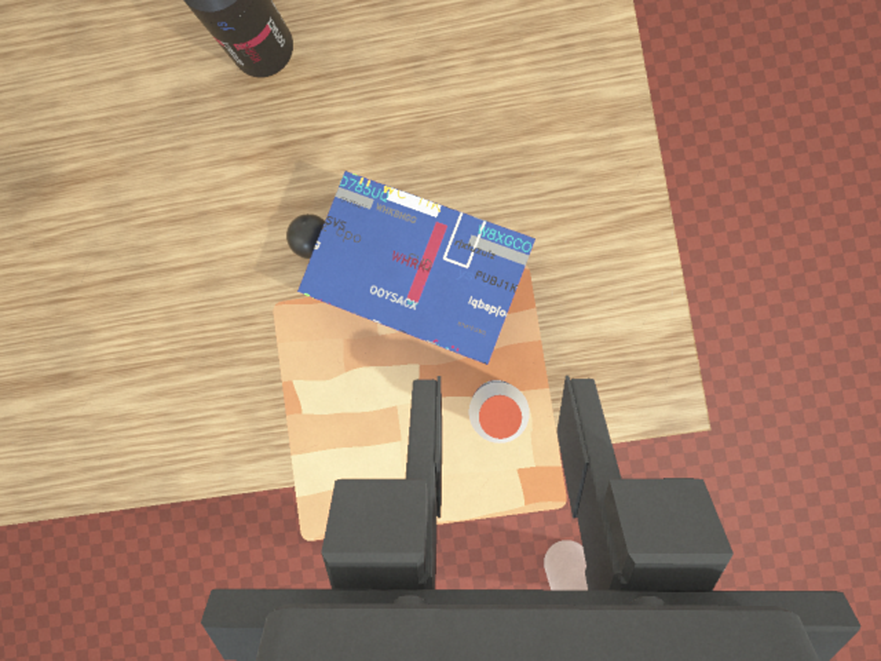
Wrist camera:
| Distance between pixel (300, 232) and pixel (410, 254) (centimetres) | 11.4 |
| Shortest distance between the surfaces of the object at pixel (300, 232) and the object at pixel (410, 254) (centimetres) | 0.7 |
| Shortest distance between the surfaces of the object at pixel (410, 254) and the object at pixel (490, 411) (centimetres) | 1.5 |
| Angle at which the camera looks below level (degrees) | 84 |
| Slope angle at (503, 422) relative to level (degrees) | 0 |
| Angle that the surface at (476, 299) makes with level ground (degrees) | 0 |
